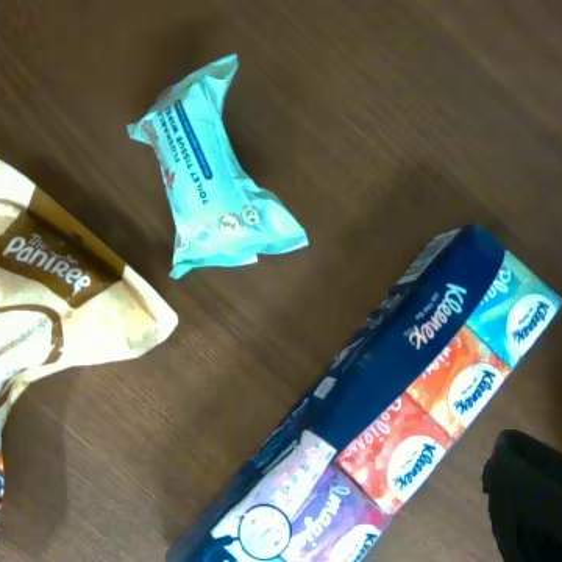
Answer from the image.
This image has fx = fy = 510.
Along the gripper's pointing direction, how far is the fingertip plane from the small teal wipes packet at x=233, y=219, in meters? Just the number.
0.198
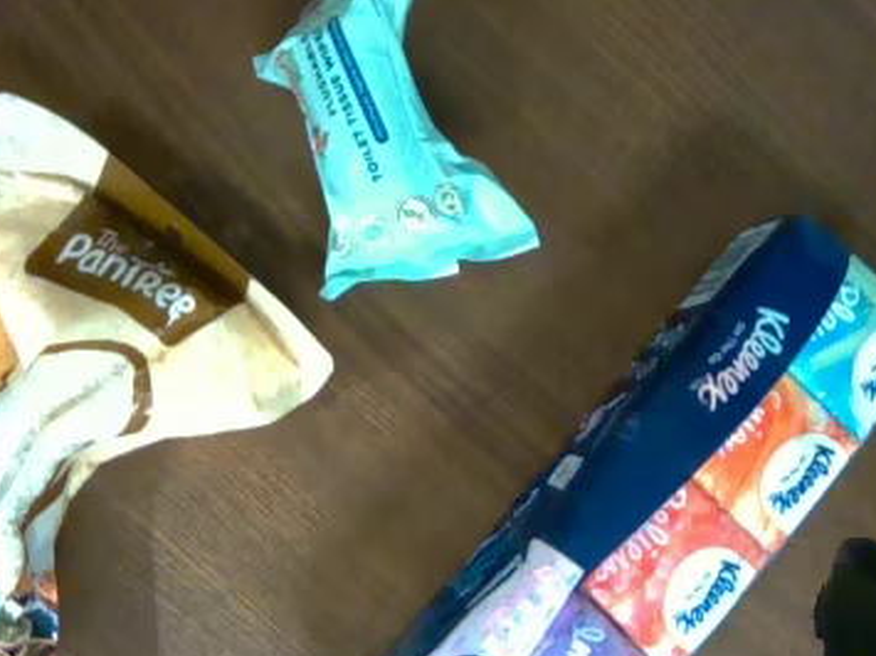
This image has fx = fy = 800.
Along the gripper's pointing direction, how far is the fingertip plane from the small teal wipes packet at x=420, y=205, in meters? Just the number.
0.198
